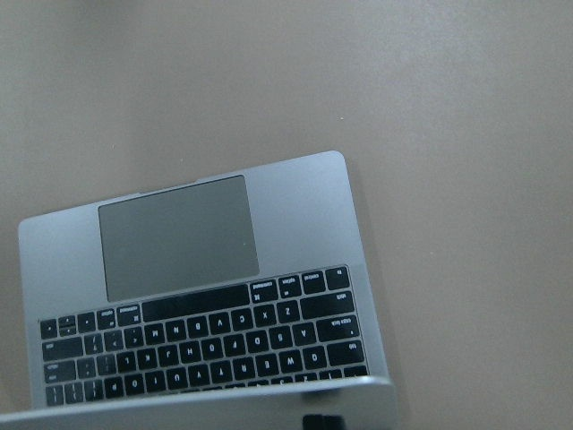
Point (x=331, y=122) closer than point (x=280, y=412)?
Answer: No.
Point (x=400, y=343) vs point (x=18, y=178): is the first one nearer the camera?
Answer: Yes.
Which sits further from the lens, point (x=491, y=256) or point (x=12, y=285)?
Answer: Point (x=12, y=285).
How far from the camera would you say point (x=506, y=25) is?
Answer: About 33.3 centimeters.
